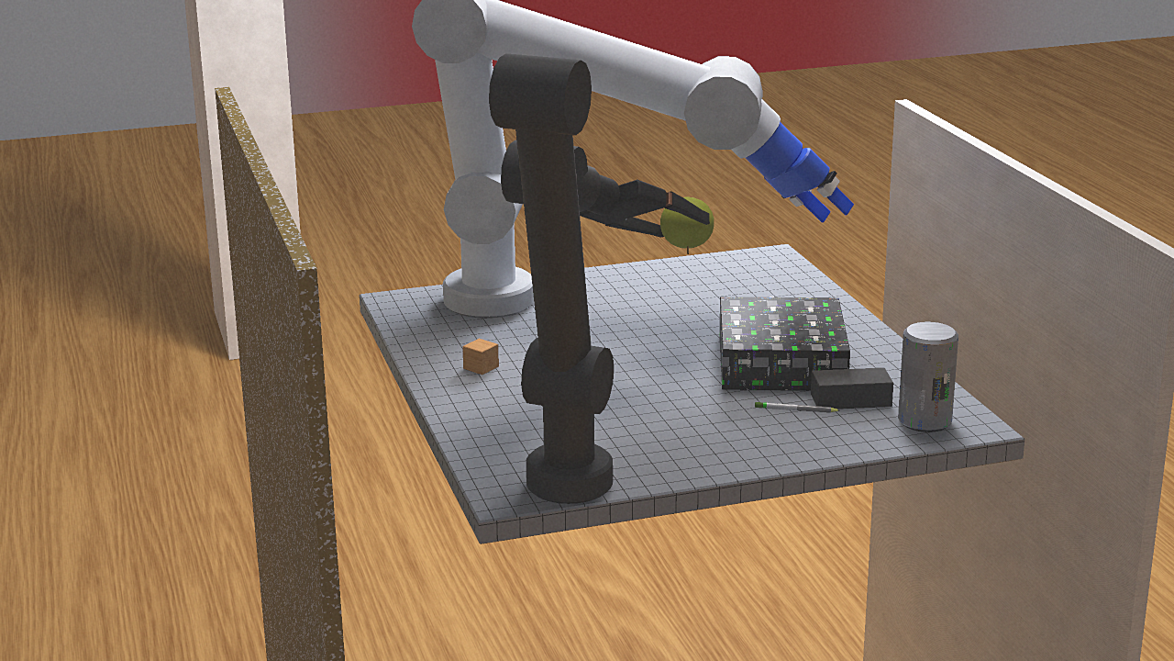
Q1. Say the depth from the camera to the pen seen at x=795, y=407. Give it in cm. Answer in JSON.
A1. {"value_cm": 227}

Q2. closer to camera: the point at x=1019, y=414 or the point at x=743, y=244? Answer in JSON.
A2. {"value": "point at x=1019, y=414"}

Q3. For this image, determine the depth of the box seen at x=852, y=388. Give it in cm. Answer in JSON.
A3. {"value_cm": 226}

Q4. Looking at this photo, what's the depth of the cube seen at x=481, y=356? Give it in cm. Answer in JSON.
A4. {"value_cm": 237}

